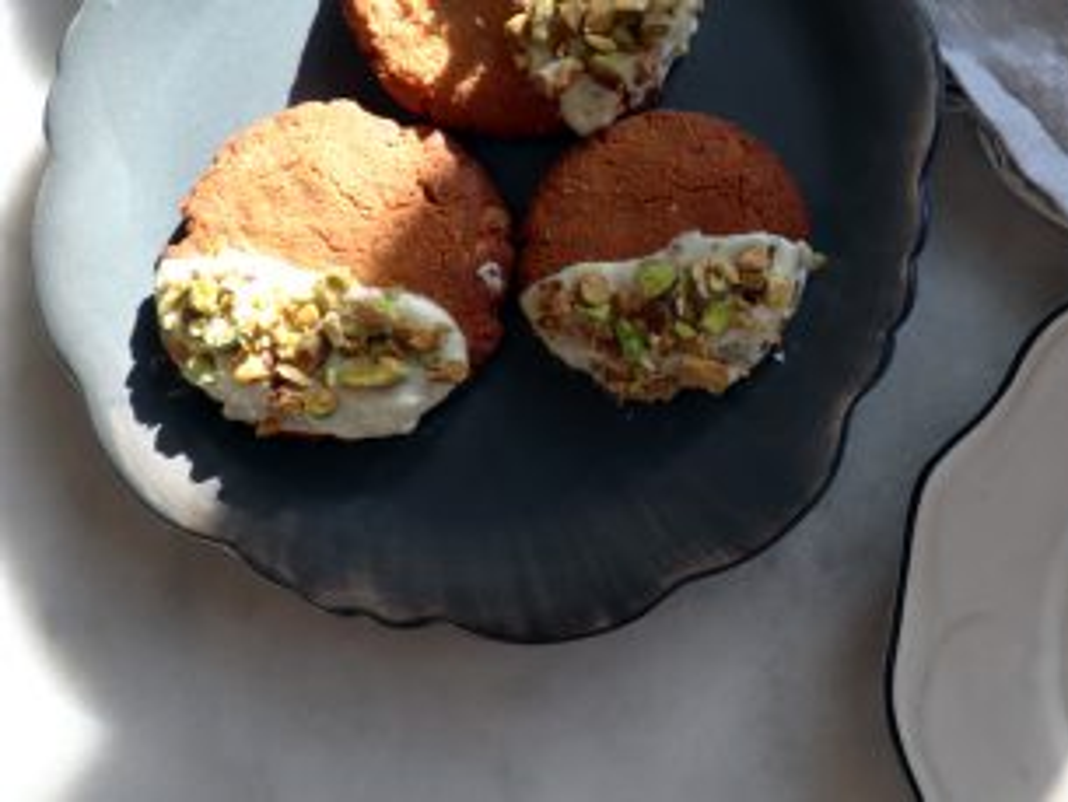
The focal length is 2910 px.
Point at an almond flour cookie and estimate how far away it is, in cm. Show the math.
Position in the image: (334, 274)
Opposite edges: (169, 348), (498, 197)
Size in pixels = √((498 - 169)² + (348 - 197)²) = 362 px
Real size ≈ 7.2 cm
Distance = focal length × real size / size in pixels = 2910 × 7.2 / 362 = 57.9 cm
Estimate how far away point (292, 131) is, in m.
0.582
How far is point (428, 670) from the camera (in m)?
0.597
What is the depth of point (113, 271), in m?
0.585
